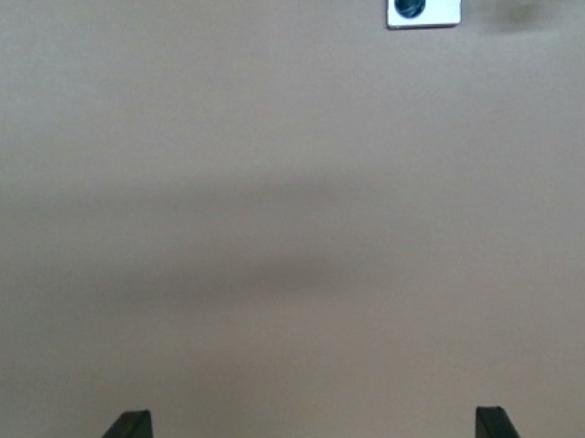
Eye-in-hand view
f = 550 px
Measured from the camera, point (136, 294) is 27 inches away.
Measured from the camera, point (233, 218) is 25 inches away.
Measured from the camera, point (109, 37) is 24 inches away.
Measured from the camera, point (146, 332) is 27 inches away.
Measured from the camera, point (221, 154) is 25 inches away.
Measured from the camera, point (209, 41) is 24 inches away.
